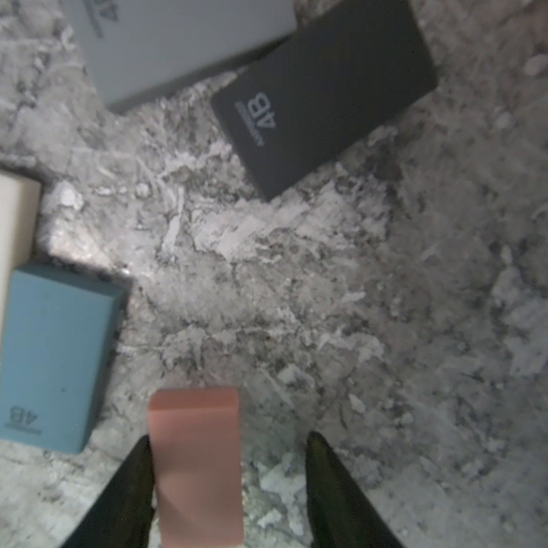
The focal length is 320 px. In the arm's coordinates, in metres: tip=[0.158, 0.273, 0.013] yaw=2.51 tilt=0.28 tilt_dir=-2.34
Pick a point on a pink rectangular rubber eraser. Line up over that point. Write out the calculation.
Pink rectangular rubber eraser: at (192, 417)
Going straight down, the gripper lands at: (235, 456)
Gap right in the picture: about -0.012 m
Gap up in the picture: about 0.016 m
Picture right, in the arm's axes = (cos(yaw), sin(yaw)) = (cos(2.51), sin(2.51)) = (-0.807, 0.590)
Picture up, in the arm's axes = (-sin(yaw), cos(yaw)) = (-0.590, -0.807)
Move = gap right * picture right + gap up * picture up = -0.012 * (-0.807, 0.590) + 0.016 * (-0.590, -0.807) = (0.000, -0.020) m
New position = tip + move = (0.158, 0.273) + (0.000, -0.020) = (0.158, 0.253) m
Distance to move = sqrt(0.000^2 + (-0.020)^2) = 0.02000 m
Lined up already (within 0.02 m)? 0.02000 >= 0.02, so no
